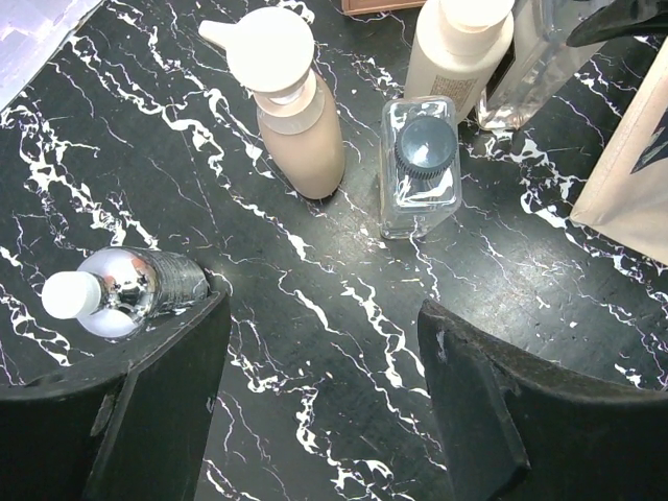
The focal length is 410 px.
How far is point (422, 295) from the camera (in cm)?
40.4
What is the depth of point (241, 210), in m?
0.43
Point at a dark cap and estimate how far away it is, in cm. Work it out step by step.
Location: (425, 146)
Edge pixels: (426, 116), (426, 179)
Span in the image = 179 - 116 = 63 px
Real span ~ 3.6 cm
Distance = focal length * real span / span in the image = 410 * 3.6 / 63 = 23.4 cm
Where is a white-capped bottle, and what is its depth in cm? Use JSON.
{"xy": [462, 39], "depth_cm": 27.2}
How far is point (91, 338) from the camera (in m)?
0.43
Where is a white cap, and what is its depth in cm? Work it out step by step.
Location: (70, 292)
Edge pixels: (71, 271), (71, 317)
Span in the image = 317 - 271 = 46 px
Real span ~ 3.0 cm
Distance = focal length * real span / span in the image = 410 * 3.0 / 46 = 26.7 cm
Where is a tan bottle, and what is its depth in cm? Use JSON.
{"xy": [269, 46], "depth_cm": 21.8}
